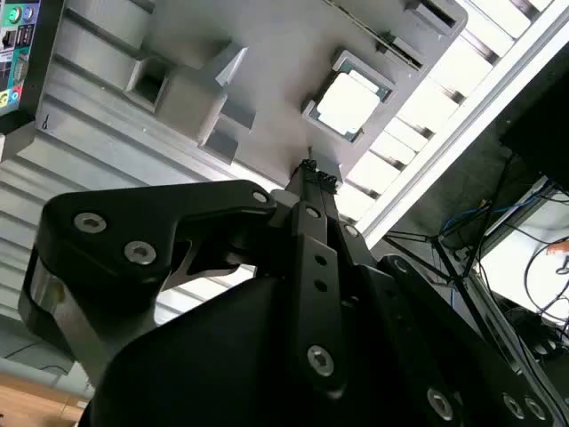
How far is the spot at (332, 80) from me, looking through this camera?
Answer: The spot at (332, 80) sits about 11.7 in away.
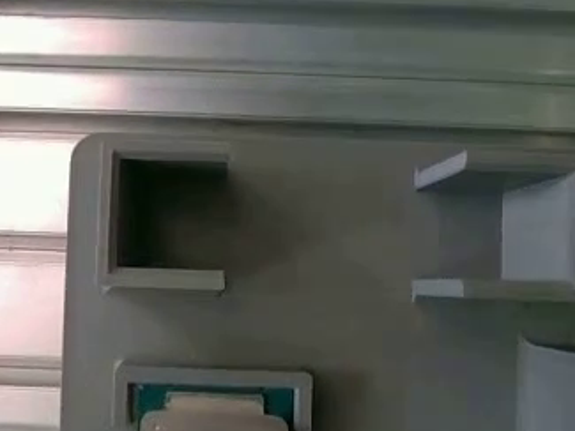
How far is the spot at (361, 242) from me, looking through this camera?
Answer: The spot at (361, 242) sits about 8.8 in away.
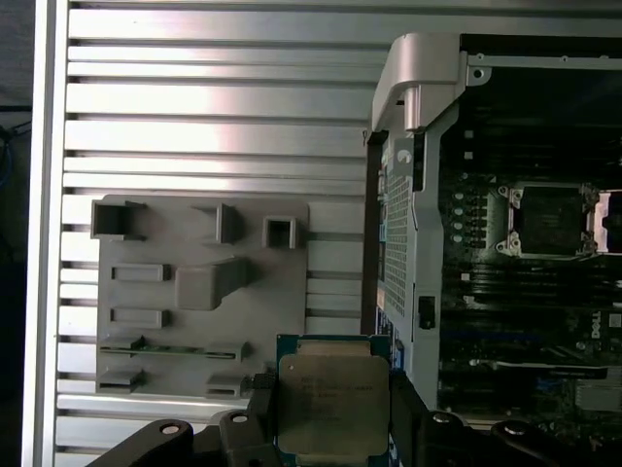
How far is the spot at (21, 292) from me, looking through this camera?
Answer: The spot at (21, 292) sits about 47.7 in away.
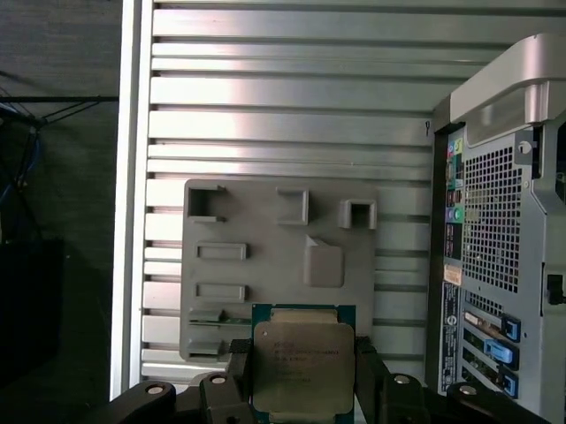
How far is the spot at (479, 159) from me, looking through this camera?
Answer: The spot at (479, 159) sits about 12.3 in away.
